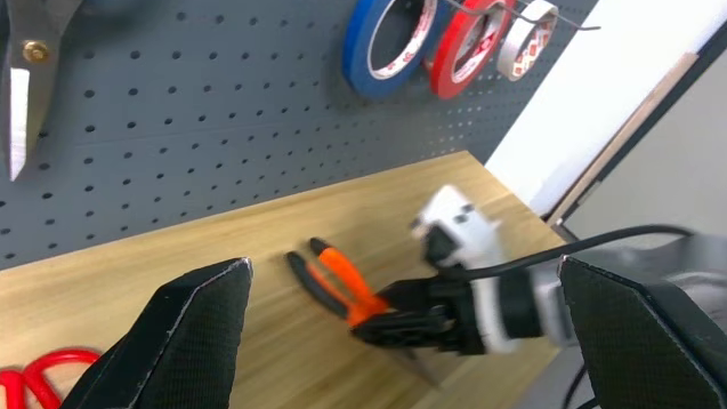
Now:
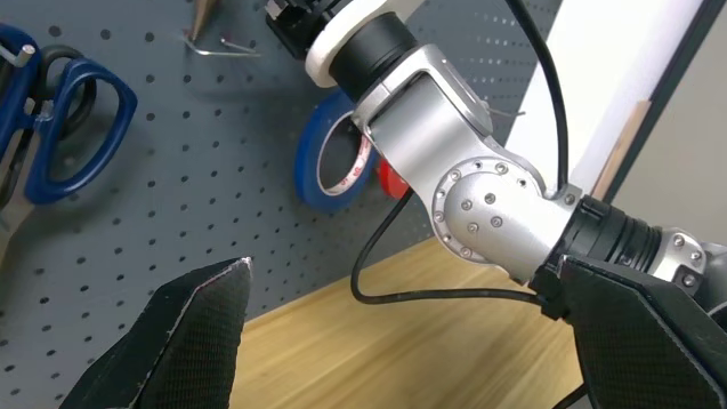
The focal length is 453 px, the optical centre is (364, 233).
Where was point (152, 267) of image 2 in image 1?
[167, 121]
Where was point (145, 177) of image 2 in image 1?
[175, 6]
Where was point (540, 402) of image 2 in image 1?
hidden
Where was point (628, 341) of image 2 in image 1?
on the gripper
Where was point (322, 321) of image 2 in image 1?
[335, 217]
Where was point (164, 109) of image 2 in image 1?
out of view
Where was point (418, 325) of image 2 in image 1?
hidden
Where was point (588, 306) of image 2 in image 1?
on the gripper
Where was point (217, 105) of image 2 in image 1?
out of view
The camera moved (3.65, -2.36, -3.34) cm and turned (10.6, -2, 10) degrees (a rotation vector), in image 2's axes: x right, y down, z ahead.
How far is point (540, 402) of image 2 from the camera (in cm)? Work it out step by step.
Same point in image 1: hidden, so can't triangulate
Depth by eye ≈ 47.9 cm
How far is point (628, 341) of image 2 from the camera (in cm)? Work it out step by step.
Same point in image 1: it moves with the camera, so can't triangulate
Depth by eye ≈ 7.8 cm
